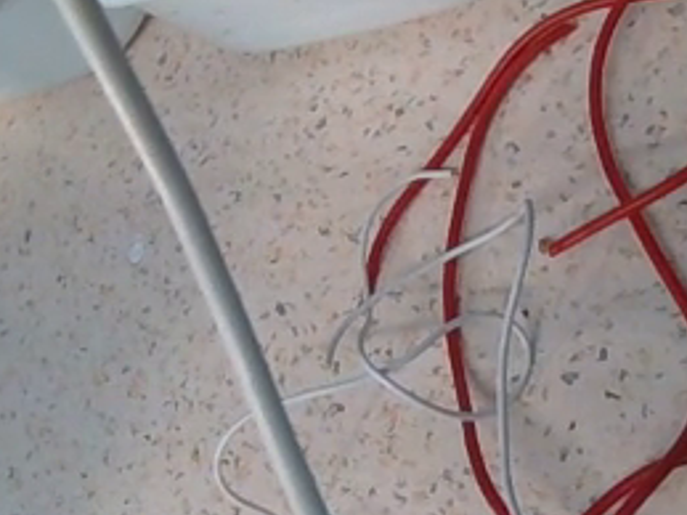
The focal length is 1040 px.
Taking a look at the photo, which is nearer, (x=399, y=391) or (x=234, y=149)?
(x=399, y=391)

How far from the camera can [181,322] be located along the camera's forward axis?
0.336m

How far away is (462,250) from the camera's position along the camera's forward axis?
275 mm

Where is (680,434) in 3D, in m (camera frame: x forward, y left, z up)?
(0.227, -0.076, -0.040)

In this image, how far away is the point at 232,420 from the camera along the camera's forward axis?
1.018 feet

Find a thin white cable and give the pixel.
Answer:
(216, 298)

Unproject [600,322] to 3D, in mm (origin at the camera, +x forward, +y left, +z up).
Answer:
(246, -62, -16)

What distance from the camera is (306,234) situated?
1.026ft

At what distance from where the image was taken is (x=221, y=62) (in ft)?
1.177

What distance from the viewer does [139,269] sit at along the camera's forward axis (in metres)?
0.356

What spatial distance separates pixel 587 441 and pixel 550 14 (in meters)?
0.110

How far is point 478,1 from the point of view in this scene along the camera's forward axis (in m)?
0.297

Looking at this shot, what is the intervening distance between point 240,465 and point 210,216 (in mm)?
84

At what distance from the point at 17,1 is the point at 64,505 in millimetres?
165

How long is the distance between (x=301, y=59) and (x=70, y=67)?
100 mm

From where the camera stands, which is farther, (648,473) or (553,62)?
(553,62)

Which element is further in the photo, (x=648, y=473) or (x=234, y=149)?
(x=234, y=149)

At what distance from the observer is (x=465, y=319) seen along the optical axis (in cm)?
27.0
